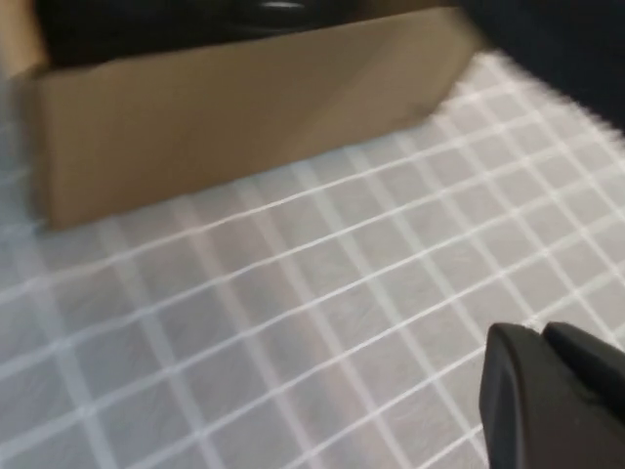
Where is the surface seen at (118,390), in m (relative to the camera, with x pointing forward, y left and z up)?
(0.333, 0.106, -0.080)

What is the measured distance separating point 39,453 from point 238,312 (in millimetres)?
133

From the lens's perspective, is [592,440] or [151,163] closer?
[592,440]

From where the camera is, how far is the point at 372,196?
1.477 feet

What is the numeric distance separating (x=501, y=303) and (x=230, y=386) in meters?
0.203

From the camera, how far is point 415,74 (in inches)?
16.46

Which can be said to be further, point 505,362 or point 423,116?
point 423,116

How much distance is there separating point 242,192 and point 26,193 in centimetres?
13.9

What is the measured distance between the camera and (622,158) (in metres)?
0.543

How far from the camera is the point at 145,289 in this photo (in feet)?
1.207

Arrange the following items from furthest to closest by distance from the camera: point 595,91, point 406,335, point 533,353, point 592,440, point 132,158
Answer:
point 406,335 → point 132,158 → point 595,91 → point 533,353 → point 592,440

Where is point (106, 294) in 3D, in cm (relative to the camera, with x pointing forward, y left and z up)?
(36.0, 12.2, -2.8)

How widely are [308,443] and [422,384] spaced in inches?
3.34

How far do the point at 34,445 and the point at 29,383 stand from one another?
0.034 metres

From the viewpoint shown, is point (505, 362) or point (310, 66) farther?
point (310, 66)

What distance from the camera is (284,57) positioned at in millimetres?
328

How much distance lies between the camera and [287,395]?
13.94 inches

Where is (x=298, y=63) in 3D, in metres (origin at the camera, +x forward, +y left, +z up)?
(0.339, 0.006, 0.105)

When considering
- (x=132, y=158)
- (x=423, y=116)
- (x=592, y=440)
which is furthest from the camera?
(x=423, y=116)

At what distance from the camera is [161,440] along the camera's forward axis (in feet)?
1.067

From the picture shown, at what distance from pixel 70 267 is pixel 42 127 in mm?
106

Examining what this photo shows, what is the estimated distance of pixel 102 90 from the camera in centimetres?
28.1

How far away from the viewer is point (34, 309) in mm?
346
